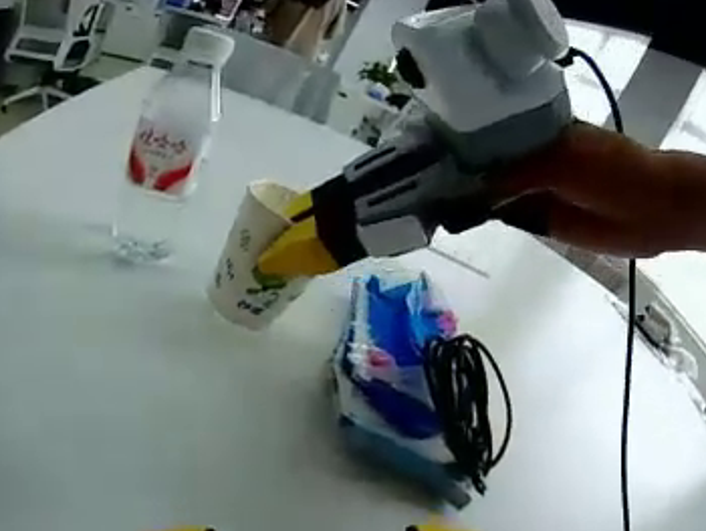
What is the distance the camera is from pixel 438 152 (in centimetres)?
20.7

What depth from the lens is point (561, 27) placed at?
0.478 ft

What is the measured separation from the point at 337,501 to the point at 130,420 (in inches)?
4.77

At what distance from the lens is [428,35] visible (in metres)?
0.158

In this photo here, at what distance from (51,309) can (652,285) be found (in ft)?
9.755

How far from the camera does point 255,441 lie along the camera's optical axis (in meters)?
0.216

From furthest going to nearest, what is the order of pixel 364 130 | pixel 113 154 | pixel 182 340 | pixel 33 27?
pixel 364 130 > pixel 33 27 > pixel 113 154 > pixel 182 340

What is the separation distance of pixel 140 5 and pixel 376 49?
2.956m

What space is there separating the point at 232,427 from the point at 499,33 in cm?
23.2

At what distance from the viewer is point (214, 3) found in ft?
8.310

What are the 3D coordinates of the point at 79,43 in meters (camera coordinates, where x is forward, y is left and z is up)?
(2.103, 1.691, 1.566)

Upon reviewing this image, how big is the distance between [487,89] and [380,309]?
0.746 ft

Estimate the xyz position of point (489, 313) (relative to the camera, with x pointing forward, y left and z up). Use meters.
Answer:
(0.561, -0.187, -0.061)

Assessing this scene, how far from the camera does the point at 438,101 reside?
6.87 inches

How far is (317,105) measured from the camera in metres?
1.186

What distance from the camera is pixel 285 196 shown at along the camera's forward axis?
0.254m

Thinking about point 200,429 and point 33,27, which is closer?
point 200,429

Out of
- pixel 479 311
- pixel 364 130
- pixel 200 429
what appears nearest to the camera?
pixel 200 429

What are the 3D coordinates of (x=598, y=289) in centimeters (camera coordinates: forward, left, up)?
(144.0, -93.7, -5.1)

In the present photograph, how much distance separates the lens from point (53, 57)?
1923mm

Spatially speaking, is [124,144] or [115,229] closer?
[115,229]

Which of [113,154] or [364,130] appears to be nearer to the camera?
[113,154]

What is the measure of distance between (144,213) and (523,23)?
0.830 ft
